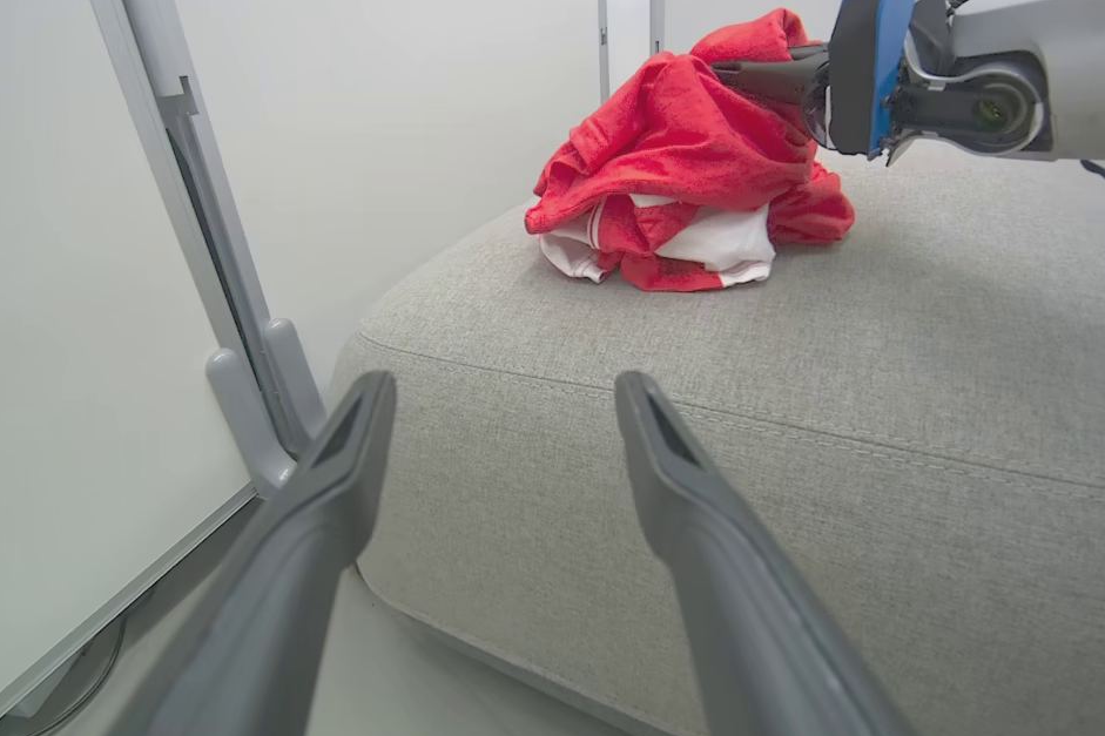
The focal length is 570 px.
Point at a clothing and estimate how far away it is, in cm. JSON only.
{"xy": [687, 163], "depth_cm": 29.9}
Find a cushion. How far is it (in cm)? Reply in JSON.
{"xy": [974, 402], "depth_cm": 23.5}
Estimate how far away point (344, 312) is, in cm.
75.0
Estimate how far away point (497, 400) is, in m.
0.320
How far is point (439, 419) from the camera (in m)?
0.337
